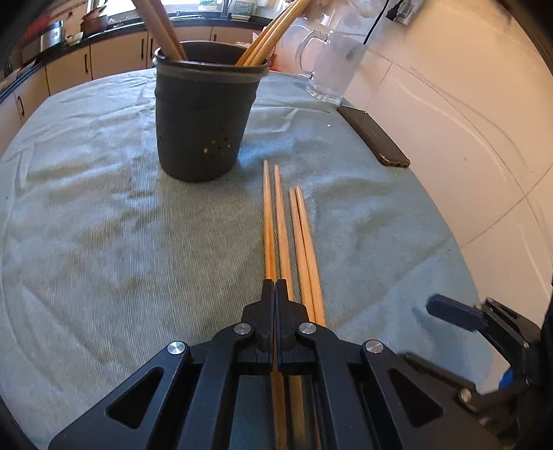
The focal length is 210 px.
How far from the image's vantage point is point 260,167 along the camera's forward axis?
0.198 meters

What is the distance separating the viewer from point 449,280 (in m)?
0.196

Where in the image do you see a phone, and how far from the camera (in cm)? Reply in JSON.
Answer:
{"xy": [375, 137], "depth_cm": 31.0}

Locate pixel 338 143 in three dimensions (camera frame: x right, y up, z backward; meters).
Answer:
(0.090, 0.123, -0.272)

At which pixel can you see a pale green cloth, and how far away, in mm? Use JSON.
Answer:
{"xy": [104, 225], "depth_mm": 122}

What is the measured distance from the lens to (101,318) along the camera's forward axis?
0.092m

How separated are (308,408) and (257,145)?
239 mm

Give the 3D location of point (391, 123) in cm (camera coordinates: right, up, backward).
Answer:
(30.4, 28.0, -44.1)

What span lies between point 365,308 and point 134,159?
0.241 m

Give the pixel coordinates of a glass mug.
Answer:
(332, 66)

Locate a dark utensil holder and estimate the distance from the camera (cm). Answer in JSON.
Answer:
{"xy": [204, 118], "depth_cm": 11.8}

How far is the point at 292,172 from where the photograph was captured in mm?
207

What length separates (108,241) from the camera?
0.119m

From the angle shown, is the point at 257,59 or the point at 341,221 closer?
the point at 257,59

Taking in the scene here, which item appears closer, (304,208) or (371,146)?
(304,208)

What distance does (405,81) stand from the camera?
0.355 metres

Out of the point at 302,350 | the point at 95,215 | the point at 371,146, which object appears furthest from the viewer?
the point at 371,146

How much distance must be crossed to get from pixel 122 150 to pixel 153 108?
9.3cm

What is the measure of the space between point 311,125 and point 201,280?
25.6 centimetres

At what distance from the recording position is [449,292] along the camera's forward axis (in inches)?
7.30

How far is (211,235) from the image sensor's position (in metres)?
0.147
